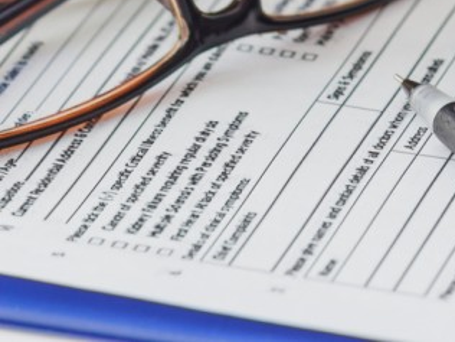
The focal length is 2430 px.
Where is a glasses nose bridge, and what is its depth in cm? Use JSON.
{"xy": [228, 25], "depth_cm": 58.2}
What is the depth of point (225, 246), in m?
0.519
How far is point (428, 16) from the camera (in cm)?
60.5
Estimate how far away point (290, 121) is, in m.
0.559
